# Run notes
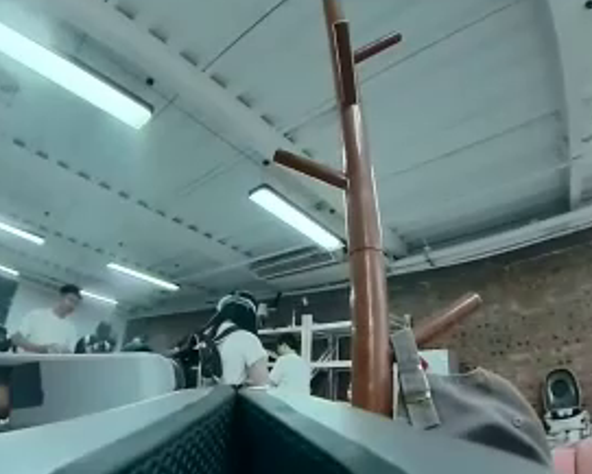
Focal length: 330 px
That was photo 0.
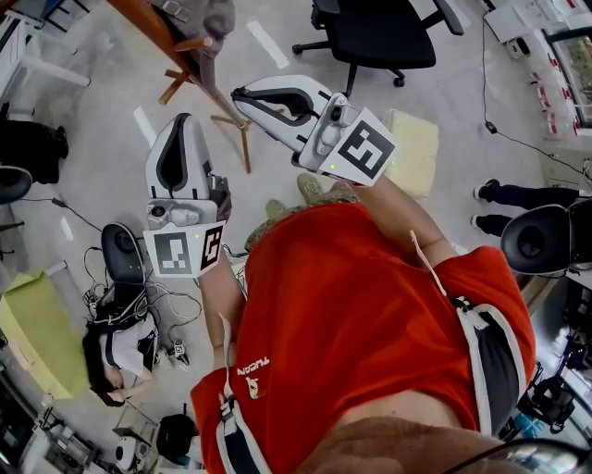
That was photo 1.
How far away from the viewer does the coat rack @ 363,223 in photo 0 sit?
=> The coat rack @ 363,223 in photo 0 sits about 32 centimeters away.
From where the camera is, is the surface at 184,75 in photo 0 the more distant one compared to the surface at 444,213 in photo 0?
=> No.
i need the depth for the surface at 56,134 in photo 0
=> Roughly 236 centimeters.
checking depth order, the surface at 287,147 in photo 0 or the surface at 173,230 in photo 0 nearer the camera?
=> The surface at 287,147 in photo 0 is nearer.
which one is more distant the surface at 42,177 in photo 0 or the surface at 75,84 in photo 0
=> The surface at 42,177 in photo 0 is farther.
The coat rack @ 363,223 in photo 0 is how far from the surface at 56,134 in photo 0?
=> Somewhere around 311 centimeters.
